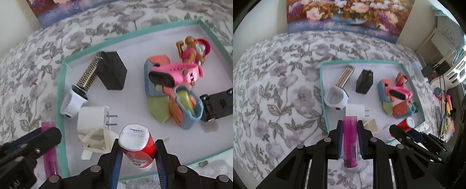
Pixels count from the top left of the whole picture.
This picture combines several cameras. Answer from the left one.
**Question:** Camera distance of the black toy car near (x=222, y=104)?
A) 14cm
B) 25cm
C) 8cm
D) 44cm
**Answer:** A

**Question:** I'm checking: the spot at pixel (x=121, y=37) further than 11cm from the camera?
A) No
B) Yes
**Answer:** B

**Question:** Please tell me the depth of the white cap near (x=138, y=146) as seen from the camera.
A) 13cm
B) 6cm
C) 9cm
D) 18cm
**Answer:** C

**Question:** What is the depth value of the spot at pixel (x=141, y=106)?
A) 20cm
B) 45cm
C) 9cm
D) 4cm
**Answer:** A

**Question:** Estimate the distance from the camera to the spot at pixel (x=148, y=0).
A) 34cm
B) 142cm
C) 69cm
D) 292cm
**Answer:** A

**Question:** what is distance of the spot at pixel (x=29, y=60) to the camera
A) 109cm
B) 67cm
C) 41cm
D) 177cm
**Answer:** C

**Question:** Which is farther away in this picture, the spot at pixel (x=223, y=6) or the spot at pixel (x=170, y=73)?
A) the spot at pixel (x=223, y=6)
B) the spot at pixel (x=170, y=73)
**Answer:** A

